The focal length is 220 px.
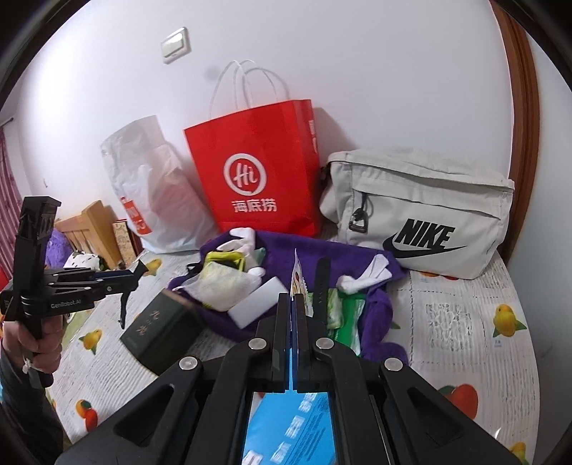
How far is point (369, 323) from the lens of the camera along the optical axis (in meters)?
0.251

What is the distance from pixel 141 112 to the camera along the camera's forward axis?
0.459 meters

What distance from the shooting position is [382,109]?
1.141ft

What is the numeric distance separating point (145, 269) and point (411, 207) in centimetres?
36.5

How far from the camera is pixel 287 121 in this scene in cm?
31.0

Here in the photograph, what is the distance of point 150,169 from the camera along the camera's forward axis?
1.169 feet

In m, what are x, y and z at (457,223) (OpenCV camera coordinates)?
(0.250, -0.030, 0.260)

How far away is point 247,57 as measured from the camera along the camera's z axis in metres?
0.337

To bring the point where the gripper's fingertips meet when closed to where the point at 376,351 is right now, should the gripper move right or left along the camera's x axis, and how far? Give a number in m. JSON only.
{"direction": "right", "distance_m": 0.094}

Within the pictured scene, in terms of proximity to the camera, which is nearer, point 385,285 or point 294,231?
point 385,285

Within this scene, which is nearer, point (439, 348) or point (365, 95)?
point (439, 348)

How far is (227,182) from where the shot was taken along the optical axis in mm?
404

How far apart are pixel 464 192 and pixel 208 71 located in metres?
0.568

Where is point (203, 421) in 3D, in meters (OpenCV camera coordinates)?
(-0.023, 0.047, 0.041)

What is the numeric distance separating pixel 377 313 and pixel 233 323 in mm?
189

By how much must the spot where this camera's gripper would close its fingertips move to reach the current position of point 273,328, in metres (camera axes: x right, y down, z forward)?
(-0.009, 0.001, -0.036)

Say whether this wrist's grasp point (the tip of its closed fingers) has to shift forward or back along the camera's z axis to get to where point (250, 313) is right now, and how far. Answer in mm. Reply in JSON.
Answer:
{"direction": "forward", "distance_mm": 139}

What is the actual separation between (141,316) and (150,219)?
8.80 inches

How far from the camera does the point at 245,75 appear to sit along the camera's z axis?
1.198ft

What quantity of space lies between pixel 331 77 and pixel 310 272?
14.87 inches

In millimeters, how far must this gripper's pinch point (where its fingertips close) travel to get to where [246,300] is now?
163

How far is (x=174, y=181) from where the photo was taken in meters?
0.426

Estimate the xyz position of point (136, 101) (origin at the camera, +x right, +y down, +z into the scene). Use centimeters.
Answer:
(-46.7, -43.1, 43.7)

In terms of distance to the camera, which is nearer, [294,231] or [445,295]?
[445,295]

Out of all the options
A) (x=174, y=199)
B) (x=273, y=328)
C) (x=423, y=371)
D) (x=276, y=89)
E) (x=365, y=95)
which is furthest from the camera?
(x=174, y=199)

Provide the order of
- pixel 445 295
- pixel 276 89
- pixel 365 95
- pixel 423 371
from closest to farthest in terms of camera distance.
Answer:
pixel 423 371
pixel 445 295
pixel 365 95
pixel 276 89

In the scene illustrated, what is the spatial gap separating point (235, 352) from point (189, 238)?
1.469ft
